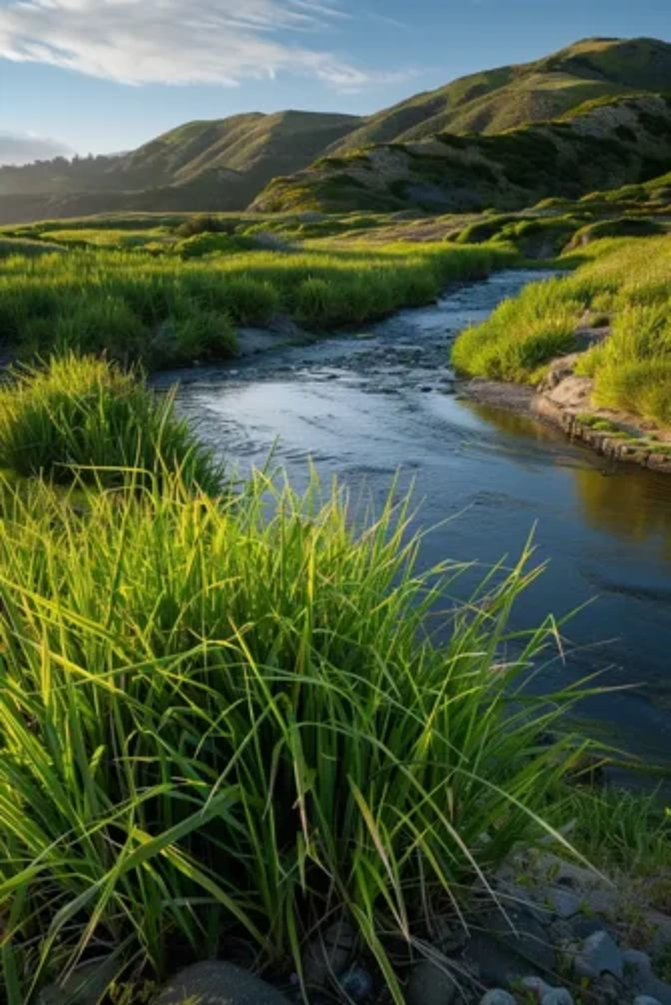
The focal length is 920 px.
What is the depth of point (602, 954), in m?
2.42
